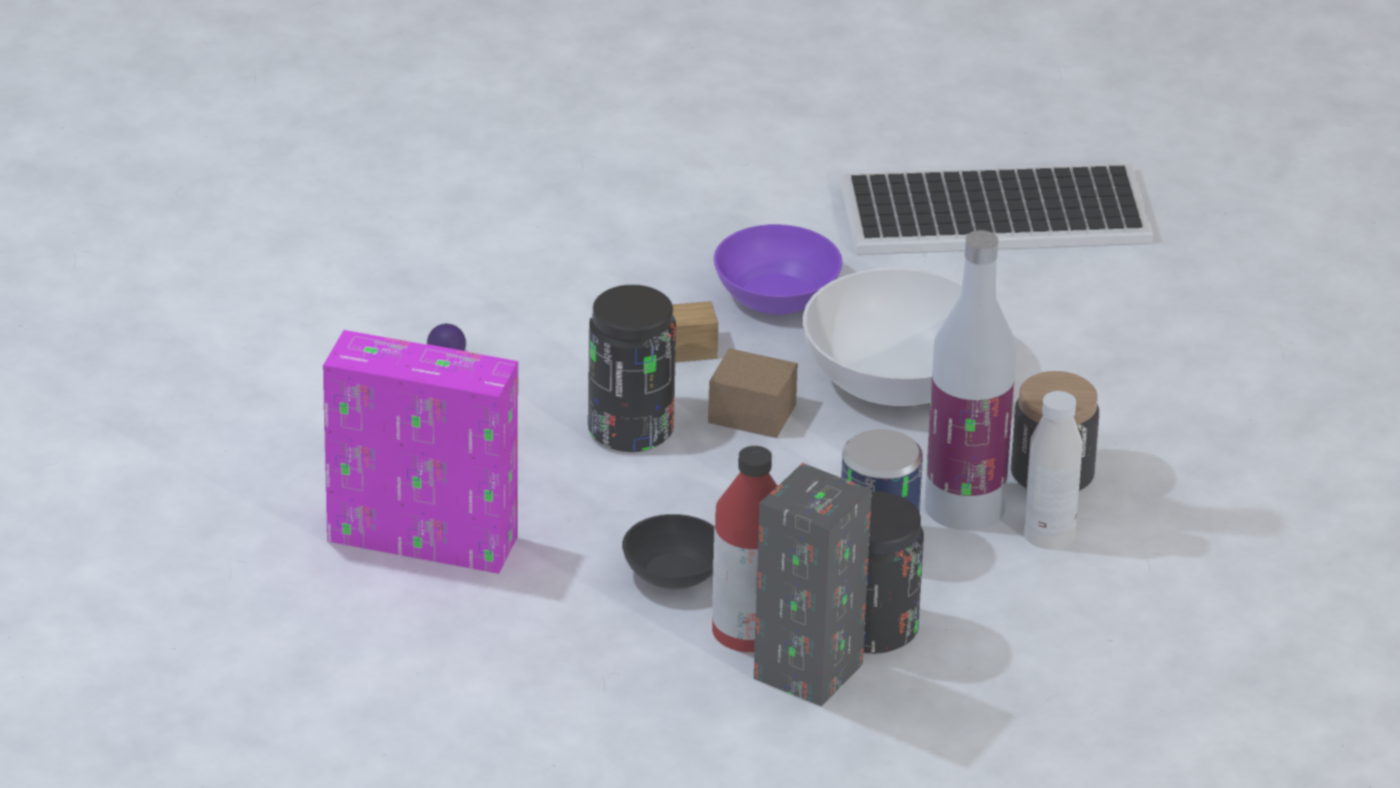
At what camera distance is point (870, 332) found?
513.7 cm

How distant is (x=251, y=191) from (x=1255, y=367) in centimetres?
103.4

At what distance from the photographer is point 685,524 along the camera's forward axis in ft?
15.95

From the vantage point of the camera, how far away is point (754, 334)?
515.6 cm

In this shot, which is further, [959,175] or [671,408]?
[959,175]

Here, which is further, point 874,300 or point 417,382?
point 874,300

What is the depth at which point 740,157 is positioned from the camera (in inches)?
213.07

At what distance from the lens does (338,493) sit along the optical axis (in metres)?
4.83

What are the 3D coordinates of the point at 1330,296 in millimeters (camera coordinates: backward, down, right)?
(-5231, -97, 626)

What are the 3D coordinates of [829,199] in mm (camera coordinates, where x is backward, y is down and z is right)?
(-5352, -198, 132)

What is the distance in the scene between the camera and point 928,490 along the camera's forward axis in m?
4.91

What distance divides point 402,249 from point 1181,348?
2.567 feet

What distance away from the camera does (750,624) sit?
186.25 inches

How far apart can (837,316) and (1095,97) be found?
0.54m

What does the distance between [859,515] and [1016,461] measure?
14.47 inches

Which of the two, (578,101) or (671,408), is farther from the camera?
(578,101)

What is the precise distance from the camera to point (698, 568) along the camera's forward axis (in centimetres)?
484.3

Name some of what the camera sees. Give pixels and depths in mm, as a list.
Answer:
- bottle [971,400]: 4818 mm
- box [811,583]: 4618 mm
